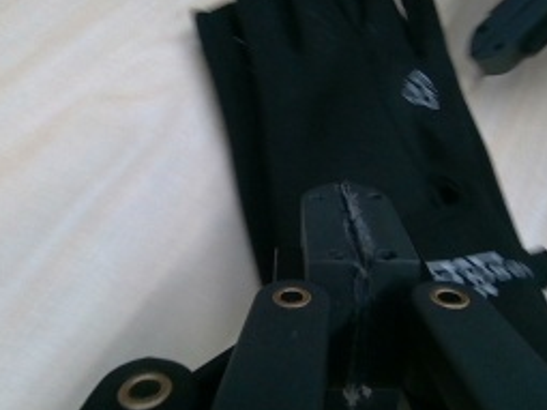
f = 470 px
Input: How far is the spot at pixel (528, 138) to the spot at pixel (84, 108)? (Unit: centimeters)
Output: Best guess: 19.4 centimeters.
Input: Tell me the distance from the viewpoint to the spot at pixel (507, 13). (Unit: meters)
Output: It's roughly 0.192 meters from the lens.
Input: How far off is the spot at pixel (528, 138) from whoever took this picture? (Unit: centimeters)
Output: 20.9 centimeters.
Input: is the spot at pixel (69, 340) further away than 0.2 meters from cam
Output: no
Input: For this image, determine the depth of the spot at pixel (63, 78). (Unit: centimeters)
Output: Looks like 19.0 centimeters.
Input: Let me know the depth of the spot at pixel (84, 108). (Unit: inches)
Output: It's about 7.3 inches away.
